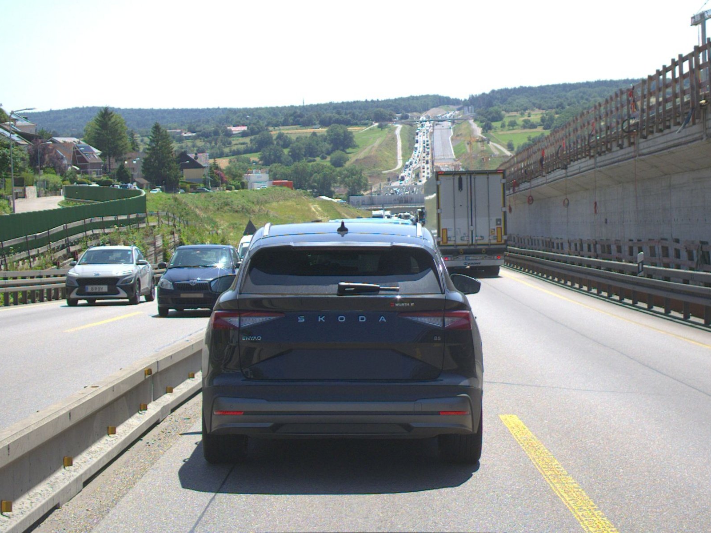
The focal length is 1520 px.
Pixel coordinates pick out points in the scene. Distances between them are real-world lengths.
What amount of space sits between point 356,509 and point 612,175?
5278cm

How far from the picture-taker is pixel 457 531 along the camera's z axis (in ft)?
25.9

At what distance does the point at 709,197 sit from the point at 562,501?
1446 inches

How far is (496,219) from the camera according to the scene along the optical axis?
2214 inches

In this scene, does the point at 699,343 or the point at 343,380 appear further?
the point at 699,343

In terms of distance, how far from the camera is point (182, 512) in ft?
27.6

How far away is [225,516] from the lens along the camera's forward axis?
8273 mm

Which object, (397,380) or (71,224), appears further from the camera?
(71,224)

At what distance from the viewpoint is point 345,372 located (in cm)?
898

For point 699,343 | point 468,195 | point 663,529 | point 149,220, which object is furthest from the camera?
point 149,220

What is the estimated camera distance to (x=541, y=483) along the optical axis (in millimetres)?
9310

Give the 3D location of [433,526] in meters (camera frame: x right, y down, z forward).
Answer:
(0.41, 1.37, 8.04)

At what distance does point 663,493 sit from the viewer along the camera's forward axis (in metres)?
9.15

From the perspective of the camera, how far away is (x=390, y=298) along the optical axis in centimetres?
895

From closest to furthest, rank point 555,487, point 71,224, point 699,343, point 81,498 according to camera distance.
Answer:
point 81,498 → point 555,487 → point 699,343 → point 71,224

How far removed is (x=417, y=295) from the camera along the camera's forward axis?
893 centimetres

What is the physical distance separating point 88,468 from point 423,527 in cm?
215

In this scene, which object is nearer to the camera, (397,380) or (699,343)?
(397,380)

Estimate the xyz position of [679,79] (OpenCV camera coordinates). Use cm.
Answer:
(904, -518, 4235)

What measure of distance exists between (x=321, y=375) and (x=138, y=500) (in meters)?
1.28

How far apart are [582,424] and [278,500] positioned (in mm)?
4267

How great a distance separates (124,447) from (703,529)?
4.10m

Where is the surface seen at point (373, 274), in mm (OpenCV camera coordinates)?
(112, 46, 9159)
